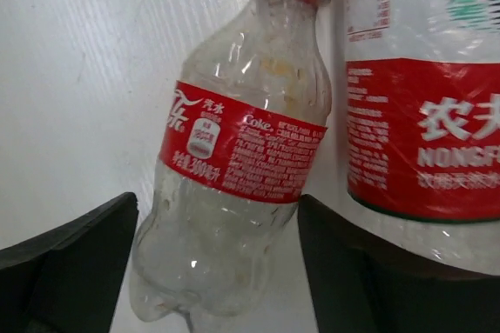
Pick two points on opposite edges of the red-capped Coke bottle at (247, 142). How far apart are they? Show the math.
Actual size ≈ 5.5 cm
Opposite edges: (167, 121), (313, 159)
Size in the image = √((313 − 167)² + (159 − 121)²) = 151 px
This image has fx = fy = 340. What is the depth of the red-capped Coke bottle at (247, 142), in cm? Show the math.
Distance = focal length × actual size / size in the image = 340 × 5.5 / 151 = 12.4 cm
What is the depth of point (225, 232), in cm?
12.1
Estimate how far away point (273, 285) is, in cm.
18.8
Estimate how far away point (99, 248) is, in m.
0.108
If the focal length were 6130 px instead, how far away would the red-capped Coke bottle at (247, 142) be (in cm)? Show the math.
Distance = focal length × actual size / size in the image = 6130 × 5.5 / 151 = 223.3 cm
